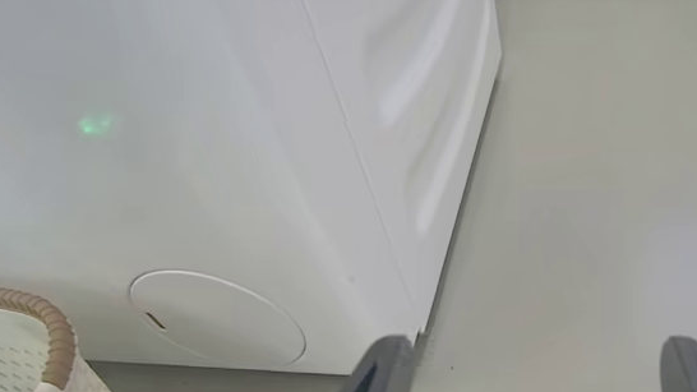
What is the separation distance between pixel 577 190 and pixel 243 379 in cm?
30.1

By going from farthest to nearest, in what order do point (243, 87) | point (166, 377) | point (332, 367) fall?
point (166, 377), point (332, 367), point (243, 87)

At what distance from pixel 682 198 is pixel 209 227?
0.361 m

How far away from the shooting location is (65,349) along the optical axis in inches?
13.84

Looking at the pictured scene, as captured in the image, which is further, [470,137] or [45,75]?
[470,137]

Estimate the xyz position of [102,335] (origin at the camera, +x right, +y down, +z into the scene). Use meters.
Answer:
(-0.157, 0.092, 0.461)

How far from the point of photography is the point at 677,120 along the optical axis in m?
0.550

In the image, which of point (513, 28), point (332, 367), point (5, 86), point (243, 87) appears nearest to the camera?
point (243, 87)

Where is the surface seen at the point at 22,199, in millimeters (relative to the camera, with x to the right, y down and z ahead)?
(-160, 3, 369)

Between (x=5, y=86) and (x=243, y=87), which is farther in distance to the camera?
(x=5, y=86)

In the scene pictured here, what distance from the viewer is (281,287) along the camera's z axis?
0.361 metres

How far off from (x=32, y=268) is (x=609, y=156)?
0.434m

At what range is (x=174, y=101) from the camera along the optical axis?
0.926 ft

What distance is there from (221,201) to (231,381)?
19.9 cm

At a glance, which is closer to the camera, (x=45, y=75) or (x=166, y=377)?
(x=45, y=75)

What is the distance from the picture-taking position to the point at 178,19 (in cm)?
25.1

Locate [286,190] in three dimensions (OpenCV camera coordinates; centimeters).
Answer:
(-2.6, -0.2, 29.9)

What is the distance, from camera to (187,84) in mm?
272

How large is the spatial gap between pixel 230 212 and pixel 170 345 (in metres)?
0.163

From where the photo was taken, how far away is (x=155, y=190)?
33.0cm

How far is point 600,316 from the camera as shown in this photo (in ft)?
1.369

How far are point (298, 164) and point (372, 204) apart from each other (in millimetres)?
77

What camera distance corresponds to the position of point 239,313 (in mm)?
392
